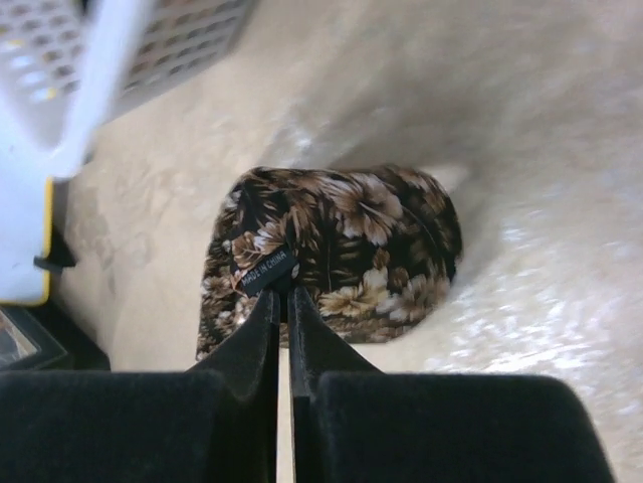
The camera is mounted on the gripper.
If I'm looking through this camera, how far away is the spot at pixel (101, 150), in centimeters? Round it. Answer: 35
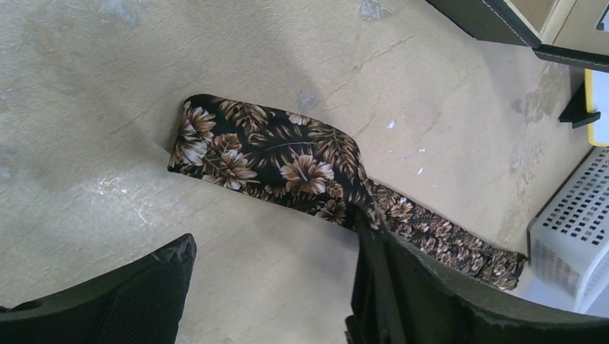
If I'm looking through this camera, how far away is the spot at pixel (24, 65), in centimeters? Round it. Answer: 13
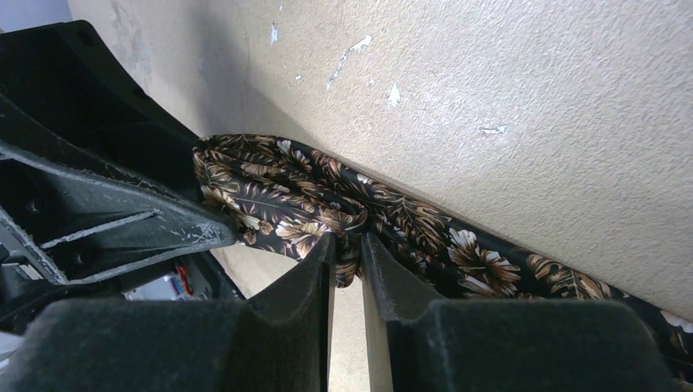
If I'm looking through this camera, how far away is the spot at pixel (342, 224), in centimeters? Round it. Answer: 14
